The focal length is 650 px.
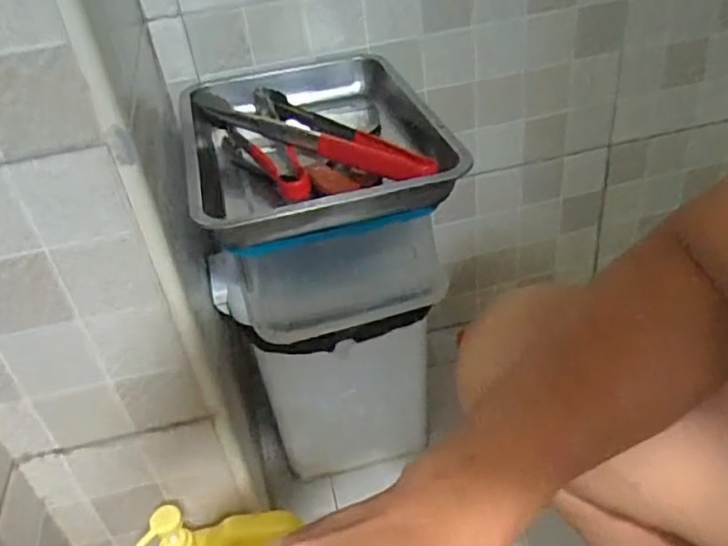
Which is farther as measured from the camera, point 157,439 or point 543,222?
point 543,222

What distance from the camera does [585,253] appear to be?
113.9 centimetres

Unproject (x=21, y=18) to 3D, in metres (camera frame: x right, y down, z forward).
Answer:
(-0.224, -0.166, 0.422)

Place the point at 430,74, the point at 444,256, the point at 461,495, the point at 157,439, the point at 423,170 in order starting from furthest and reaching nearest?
the point at 444,256
the point at 430,74
the point at 157,439
the point at 423,170
the point at 461,495

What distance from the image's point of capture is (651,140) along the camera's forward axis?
1056 millimetres

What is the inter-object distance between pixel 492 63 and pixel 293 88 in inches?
11.22

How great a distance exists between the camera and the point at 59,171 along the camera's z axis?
481 mm

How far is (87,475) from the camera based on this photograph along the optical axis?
65.7 centimetres

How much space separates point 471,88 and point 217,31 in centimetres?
35.2

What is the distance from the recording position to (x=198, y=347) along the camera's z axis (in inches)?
23.74

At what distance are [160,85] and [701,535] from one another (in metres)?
0.72

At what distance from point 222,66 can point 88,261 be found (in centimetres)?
38.4

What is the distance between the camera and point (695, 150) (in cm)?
108.7

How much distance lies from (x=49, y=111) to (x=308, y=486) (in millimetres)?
641

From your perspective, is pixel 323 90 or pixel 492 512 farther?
pixel 323 90

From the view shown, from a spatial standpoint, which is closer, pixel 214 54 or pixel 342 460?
pixel 214 54

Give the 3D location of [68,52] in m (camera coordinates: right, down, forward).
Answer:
(-0.200, -0.149, 0.436)

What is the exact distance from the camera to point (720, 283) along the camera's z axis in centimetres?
35.1

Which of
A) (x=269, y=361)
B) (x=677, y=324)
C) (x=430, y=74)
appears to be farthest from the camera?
(x=430, y=74)

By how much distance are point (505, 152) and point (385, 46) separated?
10.43 inches

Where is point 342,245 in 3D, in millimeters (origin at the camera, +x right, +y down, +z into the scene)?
(-23, -31, 714)

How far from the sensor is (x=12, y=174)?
47.2 cm

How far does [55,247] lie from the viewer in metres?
0.51
